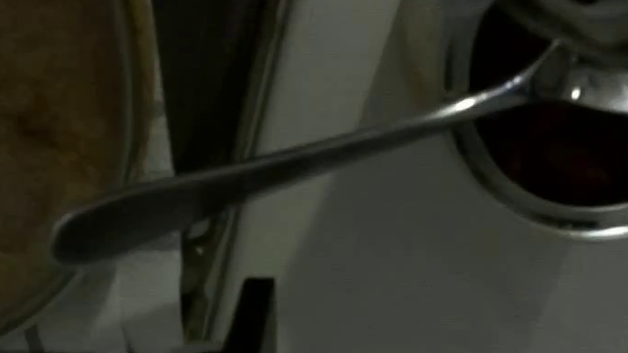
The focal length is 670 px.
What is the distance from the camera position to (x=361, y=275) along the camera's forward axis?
239 millimetres

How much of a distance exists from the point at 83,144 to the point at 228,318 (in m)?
0.098

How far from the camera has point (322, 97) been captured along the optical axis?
0.722 feet

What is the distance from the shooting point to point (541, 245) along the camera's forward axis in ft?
0.778

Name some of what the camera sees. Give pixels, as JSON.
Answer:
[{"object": "metal spoon", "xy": [325, 159]}]

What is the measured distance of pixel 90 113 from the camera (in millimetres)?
164

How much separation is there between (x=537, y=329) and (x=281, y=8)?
0.490 feet

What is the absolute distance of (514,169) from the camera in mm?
190

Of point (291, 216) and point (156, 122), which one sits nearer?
point (156, 122)

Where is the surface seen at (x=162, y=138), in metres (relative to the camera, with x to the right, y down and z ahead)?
(-0.039, -0.010, 0.176)

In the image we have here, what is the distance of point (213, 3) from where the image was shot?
0.210 metres

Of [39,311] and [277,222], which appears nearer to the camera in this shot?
[39,311]

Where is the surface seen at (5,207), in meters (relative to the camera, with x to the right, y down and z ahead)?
(-0.079, 0.008, 0.173)

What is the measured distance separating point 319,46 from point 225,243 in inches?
2.94

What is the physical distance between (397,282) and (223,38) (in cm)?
10.3

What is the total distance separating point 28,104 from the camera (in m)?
0.164

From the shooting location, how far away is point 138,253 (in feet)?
0.611

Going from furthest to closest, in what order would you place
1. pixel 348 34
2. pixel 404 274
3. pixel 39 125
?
pixel 404 274, pixel 348 34, pixel 39 125
